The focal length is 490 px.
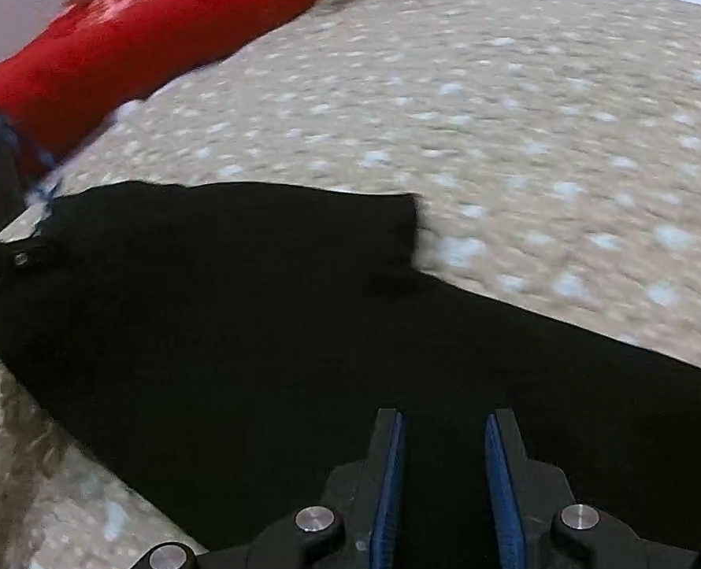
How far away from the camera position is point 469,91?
1.015 feet

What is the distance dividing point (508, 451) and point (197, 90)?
18.83 inches

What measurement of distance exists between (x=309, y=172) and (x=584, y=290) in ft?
0.563

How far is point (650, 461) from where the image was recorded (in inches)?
4.23

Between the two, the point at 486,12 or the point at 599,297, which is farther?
the point at 486,12

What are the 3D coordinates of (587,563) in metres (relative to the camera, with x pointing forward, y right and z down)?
(0.060, 0.035, 0.044)

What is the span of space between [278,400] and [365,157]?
0.171m

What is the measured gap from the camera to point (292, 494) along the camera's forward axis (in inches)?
5.30

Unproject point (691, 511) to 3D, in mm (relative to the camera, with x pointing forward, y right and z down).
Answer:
(94, 87, 61)

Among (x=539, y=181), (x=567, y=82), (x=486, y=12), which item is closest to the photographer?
(x=539, y=181)

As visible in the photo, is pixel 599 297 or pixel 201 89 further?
pixel 201 89

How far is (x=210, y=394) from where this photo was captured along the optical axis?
0.167 m

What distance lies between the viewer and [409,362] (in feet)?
0.493

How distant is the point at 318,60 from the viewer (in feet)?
1.428

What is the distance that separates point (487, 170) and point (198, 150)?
220 mm

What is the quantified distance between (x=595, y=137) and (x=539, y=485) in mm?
228

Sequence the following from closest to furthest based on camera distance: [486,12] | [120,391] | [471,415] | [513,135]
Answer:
1. [471,415]
2. [120,391]
3. [513,135]
4. [486,12]

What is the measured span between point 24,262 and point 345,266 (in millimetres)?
148

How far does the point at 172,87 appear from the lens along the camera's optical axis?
482mm

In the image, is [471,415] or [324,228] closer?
[471,415]

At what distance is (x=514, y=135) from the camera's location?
0.261 meters

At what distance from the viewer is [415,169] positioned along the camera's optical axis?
259 mm

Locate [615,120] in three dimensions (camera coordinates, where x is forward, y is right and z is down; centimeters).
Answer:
(25.1, 15.6, -10.3)
